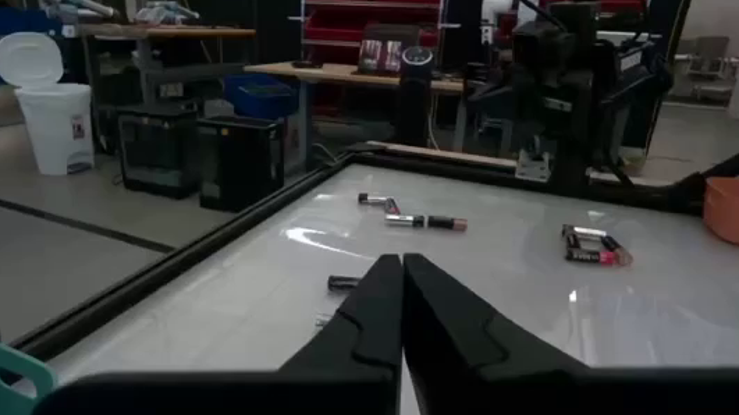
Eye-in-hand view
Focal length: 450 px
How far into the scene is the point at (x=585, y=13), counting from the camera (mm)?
The depth is 570 mm.
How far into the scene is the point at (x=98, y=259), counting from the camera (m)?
I'd estimate 2.087 m.
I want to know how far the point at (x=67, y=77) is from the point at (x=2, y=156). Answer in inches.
My estimate is 32.2 in.
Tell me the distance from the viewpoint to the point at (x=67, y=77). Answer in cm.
That's 349.0 cm.
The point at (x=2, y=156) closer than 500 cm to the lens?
yes
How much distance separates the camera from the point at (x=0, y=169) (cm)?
Estimated at 321.4 cm.
